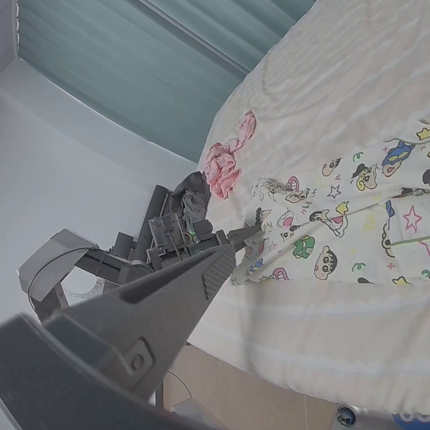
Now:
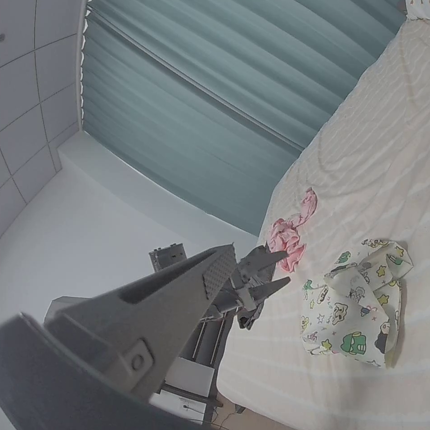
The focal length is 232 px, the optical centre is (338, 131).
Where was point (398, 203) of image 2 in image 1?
[338, 126]
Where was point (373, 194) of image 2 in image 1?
[312, 117]
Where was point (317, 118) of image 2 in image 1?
[267, 40]
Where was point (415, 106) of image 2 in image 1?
[370, 27]
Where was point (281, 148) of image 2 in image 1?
[226, 70]
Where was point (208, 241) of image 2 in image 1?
[149, 170]
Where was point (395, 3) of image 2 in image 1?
out of view
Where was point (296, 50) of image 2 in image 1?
out of view
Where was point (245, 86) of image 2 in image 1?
out of view
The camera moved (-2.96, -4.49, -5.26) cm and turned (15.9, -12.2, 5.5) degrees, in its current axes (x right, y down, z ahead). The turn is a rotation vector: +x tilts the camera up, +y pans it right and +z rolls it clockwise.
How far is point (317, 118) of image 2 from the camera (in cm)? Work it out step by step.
Match in image 1: (267, 40)
Lens distortion: too large to triangulate
Depth by eye ≈ 183.4 cm
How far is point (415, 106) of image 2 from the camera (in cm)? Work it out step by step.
Match in image 1: (370, 27)
Lens distortion: too large to triangulate
Depth by eye ≈ 64.0 cm
